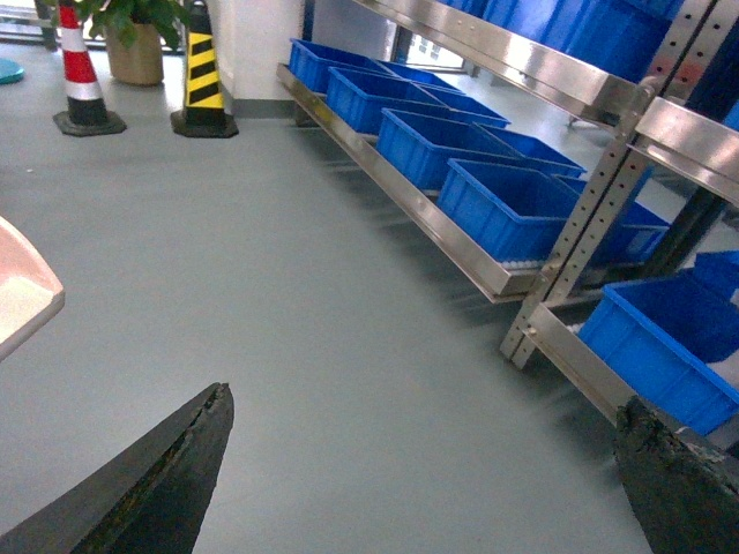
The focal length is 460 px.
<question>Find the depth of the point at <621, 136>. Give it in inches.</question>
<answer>42.8 inches from the camera.</answer>
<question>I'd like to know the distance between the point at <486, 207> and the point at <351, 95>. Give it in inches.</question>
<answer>They're about 36.2 inches apart.</answer>
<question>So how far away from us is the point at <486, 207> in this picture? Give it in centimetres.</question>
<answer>It's 139.5 centimetres away.</answer>
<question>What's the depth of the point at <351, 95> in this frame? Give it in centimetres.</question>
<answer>Maybe 196.3 centimetres.</answer>
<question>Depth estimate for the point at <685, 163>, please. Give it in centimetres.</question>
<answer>That's 89.7 centimetres.</answer>
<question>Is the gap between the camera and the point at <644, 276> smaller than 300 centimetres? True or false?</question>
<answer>true</answer>
